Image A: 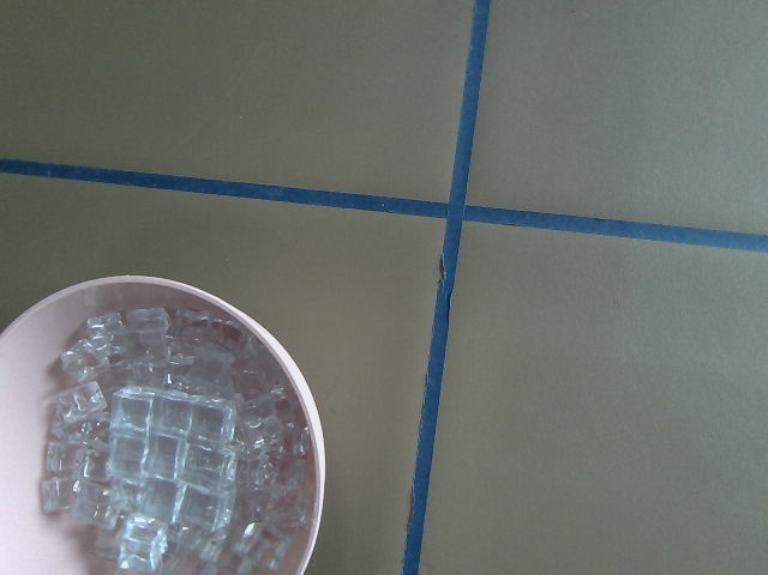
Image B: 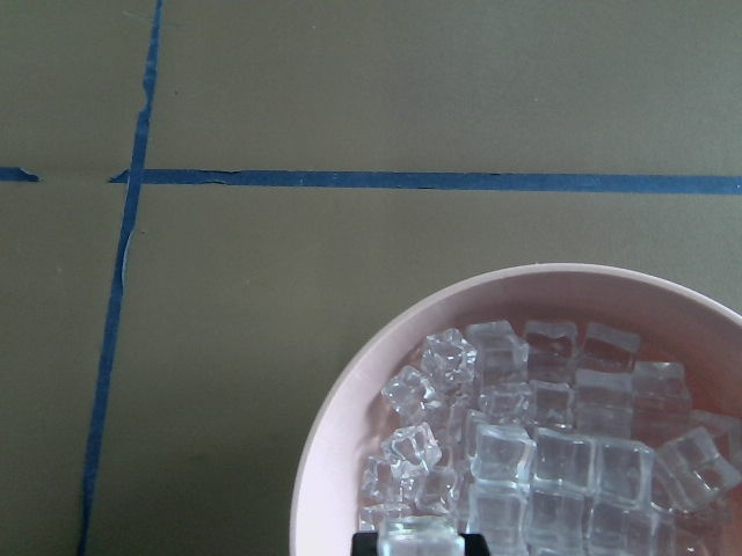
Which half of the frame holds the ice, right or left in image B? right
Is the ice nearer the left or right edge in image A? left
